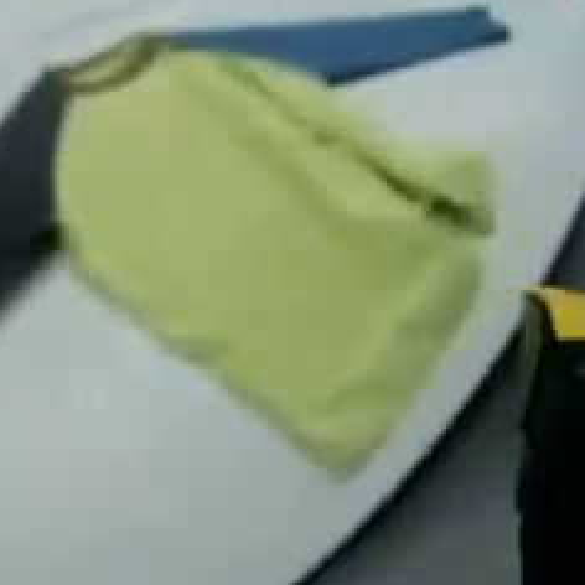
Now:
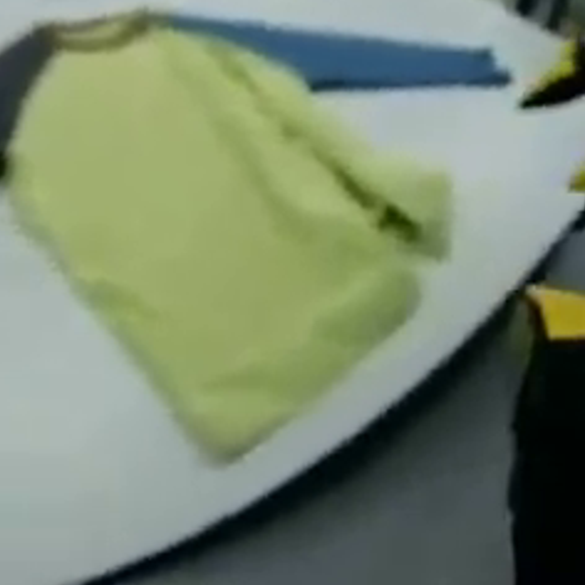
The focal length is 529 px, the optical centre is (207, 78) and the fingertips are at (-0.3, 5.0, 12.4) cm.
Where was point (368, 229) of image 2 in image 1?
[418, 221]
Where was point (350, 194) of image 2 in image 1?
[395, 190]
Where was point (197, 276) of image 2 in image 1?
[276, 305]
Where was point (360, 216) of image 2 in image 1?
[409, 210]
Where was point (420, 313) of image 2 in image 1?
[484, 290]
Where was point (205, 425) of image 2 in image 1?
[328, 445]
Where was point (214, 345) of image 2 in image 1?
[312, 368]
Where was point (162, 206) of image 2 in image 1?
[223, 243]
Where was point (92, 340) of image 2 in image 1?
[198, 392]
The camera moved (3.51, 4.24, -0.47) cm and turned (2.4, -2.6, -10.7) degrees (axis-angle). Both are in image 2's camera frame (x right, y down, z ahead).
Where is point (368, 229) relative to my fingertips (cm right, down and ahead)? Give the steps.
Match in image 1: (418, 221)
Lens distortion: too large to triangulate
Estimated depth ≈ 32.5 cm
Right of the camera ≈ 10.6 cm
Down from the camera ≈ 9.9 cm
Offset = (right, down, depth) − fingertips = (10.6, 9.9, 32.5) − (-0.3, 5.0, 12.4) = (10.9, 4.9, 20.1) cm
Between the fingers? no
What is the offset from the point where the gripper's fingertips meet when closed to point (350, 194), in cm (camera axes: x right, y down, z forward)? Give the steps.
Match in image 1: (395, 190)
Lens distortion: too large to triangulate
Estimated depth ≈ 36.3 cm
Right of the camera ≈ 10.3 cm
Down from the camera ≈ 8.3 cm
Offset = (right, down, depth) − fingertips = (10.3, 8.3, 36.3) − (-0.3, 5.0, 12.4) = (10.6, 3.3, 23.9) cm
Between the fingers? no
